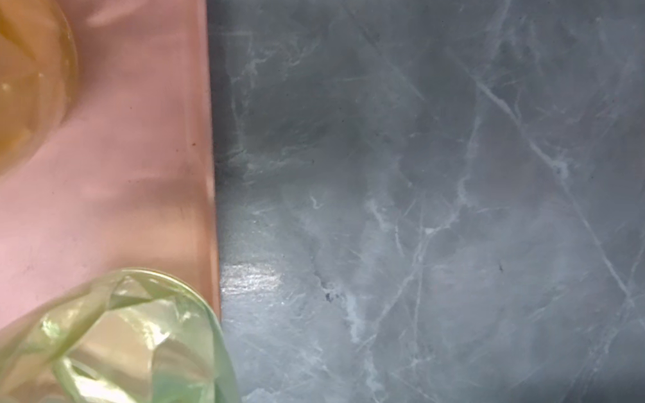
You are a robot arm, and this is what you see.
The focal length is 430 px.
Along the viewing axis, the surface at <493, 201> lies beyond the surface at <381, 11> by 29mm.
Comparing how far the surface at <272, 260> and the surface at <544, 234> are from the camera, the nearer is the surface at <272, 260>.
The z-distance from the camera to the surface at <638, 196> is 220mm.
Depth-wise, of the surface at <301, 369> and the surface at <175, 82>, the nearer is the surface at <175, 82>.
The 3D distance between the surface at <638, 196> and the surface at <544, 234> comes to 44mm.
